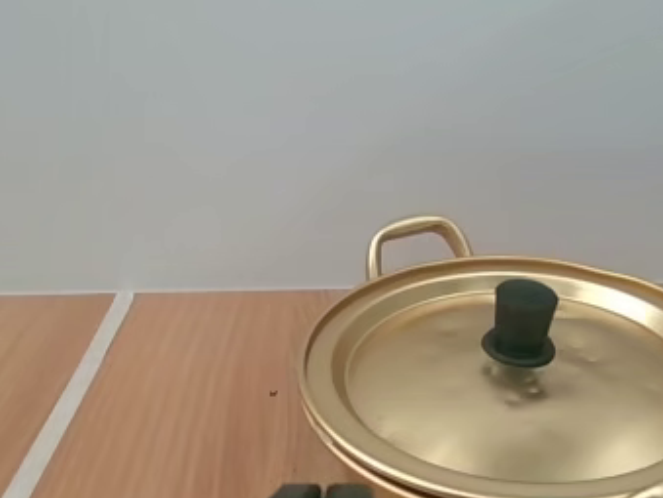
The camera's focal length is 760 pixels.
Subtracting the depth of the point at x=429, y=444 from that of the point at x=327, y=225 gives nine inches.
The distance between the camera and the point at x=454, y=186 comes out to eighteen inches.
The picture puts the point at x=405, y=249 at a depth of nineteen inches.
